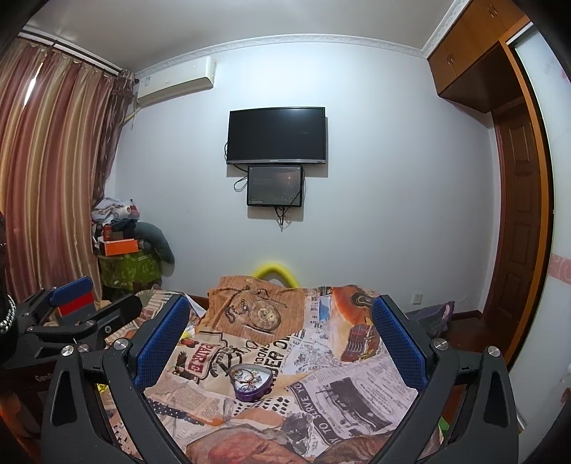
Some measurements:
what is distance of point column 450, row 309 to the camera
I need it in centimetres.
121.7 centimetres
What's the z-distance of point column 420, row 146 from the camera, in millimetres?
1370 millimetres
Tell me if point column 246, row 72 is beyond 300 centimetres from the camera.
No
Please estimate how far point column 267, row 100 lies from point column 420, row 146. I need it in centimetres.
127.1 centimetres
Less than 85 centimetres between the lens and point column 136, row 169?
No
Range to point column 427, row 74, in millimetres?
1233 millimetres
